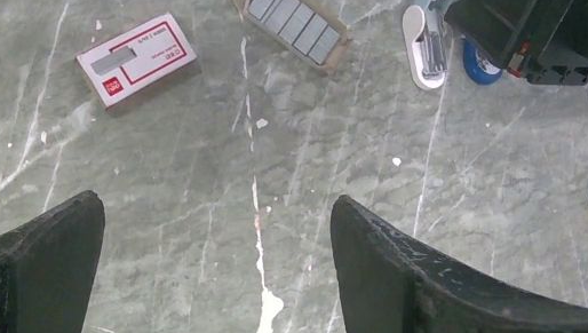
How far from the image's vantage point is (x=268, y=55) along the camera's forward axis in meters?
0.359

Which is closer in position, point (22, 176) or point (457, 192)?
point (22, 176)

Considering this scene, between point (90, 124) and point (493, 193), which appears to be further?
point (493, 193)

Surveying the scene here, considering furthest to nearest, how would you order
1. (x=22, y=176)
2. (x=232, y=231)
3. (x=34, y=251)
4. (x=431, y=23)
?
(x=431, y=23), (x=232, y=231), (x=22, y=176), (x=34, y=251)

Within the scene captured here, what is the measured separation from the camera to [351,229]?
0.126m

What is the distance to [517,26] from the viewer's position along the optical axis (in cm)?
29.5

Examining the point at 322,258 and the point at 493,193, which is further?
the point at 493,193

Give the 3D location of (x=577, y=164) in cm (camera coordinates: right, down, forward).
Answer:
(25.0, -0.3, 46.9)

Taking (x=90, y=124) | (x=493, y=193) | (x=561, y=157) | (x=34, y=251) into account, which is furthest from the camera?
(x=561, y=157)

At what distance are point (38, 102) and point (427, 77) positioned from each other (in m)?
0.291

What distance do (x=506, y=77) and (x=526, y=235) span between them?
0.445 feet

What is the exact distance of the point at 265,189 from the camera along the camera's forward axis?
345mm

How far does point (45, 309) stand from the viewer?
0.101m

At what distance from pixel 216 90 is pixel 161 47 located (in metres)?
0.049

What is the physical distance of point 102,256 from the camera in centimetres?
29.6

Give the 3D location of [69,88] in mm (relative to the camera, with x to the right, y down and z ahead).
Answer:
(-143, -50, 299)

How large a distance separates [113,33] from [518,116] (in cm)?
34.3

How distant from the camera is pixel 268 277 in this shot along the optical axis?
0.338 m

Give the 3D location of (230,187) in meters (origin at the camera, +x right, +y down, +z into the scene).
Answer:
(-0.044, 0.014, 0.335)

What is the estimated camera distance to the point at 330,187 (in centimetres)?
36.6

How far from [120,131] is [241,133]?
0.272 ft

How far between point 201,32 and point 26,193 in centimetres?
15.8

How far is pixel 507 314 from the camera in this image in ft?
0.220
